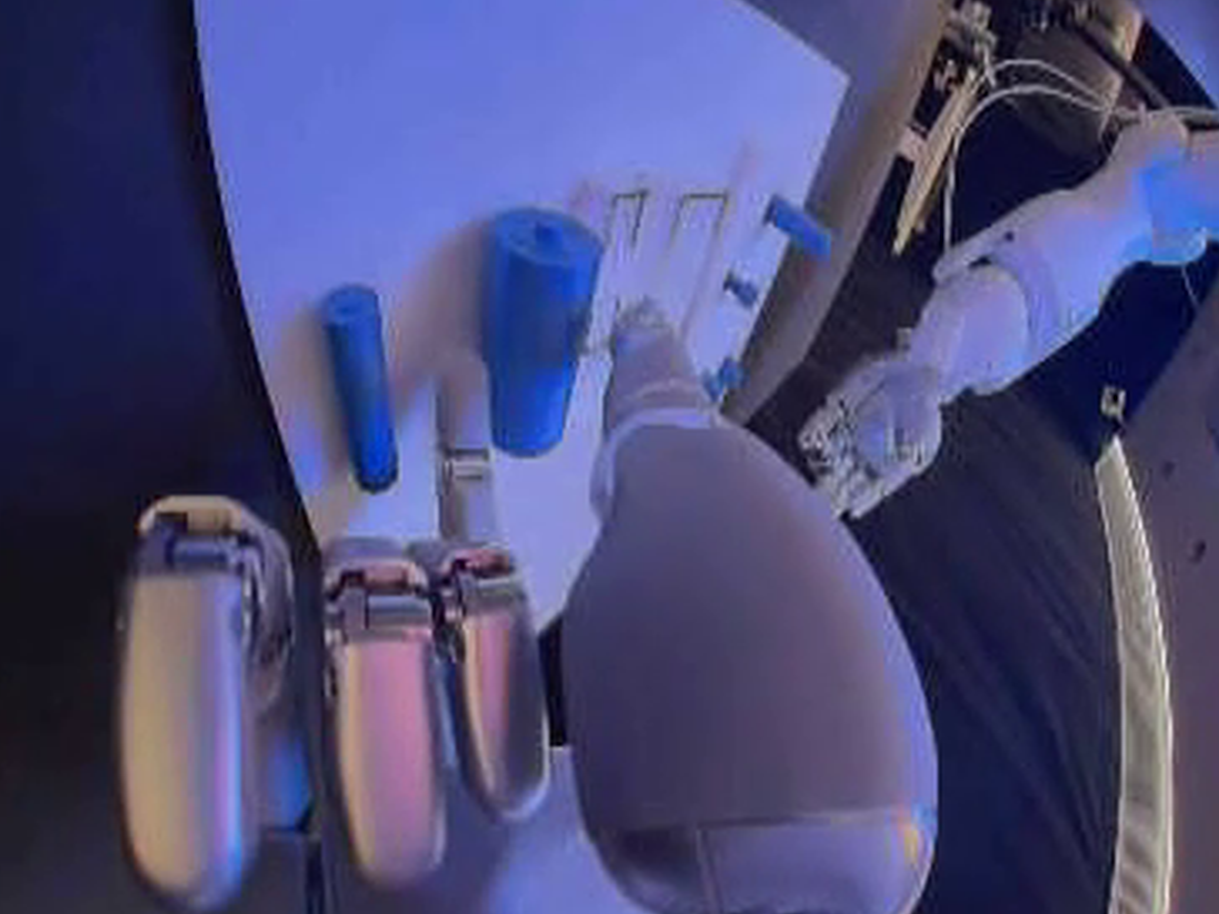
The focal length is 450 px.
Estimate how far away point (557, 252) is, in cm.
11.6
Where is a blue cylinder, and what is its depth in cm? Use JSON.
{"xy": [544, 269], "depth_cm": 11.2}
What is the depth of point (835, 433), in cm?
36.9
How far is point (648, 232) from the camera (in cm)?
16.2
